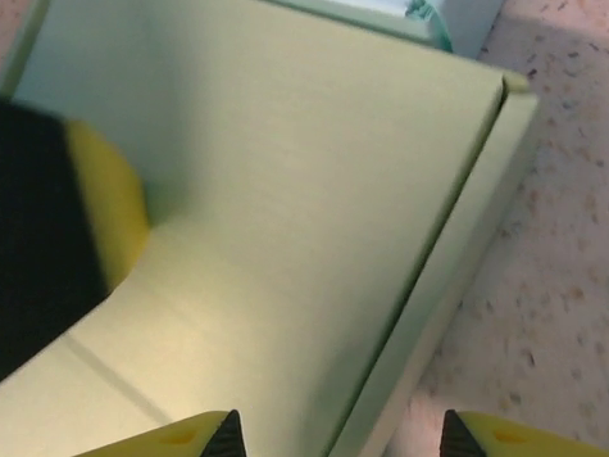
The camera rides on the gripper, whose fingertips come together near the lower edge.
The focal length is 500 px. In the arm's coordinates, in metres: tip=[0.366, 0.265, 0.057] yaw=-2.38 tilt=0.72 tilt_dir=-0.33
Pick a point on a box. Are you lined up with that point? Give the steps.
Box: at (330, 167)
Spot straight below the gripper: (359, 426)
Offset right in the image ≈ -0.006 m
Offset up in the image ≈ 0.055 m
Image right, in the arm's axes = (cos(yaw), sin(yaw)) = (cos(-2.38), sin(-2.38)) = (-0.724, -0.690)
Image up, in the arm's axes = (-sin(yaw), cos(yaw)) = (0.690, -0.724)
Move = offset right × image right + offset up × image up = -0.006 × (-0.724, -0.690) + 0.055 × (0.690, -0.724) = (0.042, -0.036) m
Goal = tip + move = (0.366, 0.265) + (0.042, -0.036) = (0.408, 0.229) m
Length of the move = √(0.042² + (-0.036)²) = 0.055 m
Lined up (within 0.02 m)? 0.055 ≥ 0.02, so no
